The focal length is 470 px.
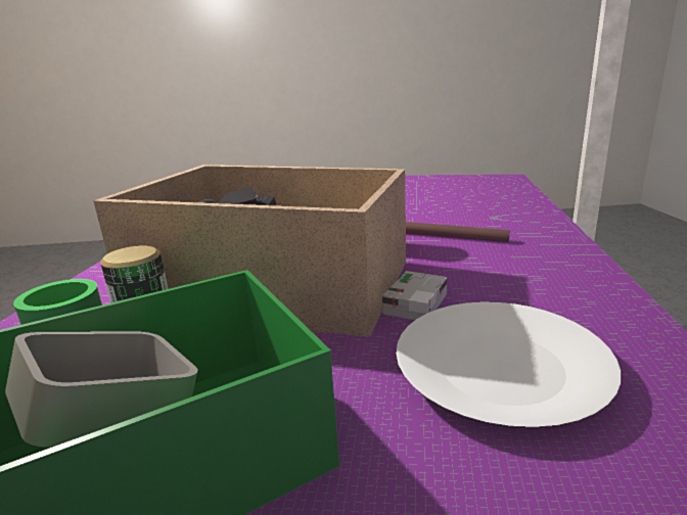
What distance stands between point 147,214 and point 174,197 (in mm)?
166

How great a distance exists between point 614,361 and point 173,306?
1.561 ft

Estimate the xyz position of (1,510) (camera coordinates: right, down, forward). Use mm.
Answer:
(-195, 145, 286)

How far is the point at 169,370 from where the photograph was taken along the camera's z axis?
0.42 metres

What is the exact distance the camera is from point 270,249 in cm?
60.7

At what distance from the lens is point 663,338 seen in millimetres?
556

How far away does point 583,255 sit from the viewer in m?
0.82

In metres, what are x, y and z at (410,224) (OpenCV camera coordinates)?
(0.142, -0.070, 0.970)

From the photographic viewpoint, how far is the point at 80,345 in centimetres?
42.3

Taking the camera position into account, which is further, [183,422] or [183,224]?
[183,224]

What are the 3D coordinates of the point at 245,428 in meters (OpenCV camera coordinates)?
(-0.071, 0.127, 0.352)

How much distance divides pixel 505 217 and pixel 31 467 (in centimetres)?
97.7

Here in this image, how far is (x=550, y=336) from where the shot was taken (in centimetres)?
56.1

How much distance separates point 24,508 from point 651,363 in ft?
1.93

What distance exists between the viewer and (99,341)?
0.43m

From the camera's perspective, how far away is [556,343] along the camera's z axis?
0.55 metres

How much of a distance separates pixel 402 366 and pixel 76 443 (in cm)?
30.7

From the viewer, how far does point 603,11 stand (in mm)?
1572

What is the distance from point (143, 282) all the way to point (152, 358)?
0.525ft
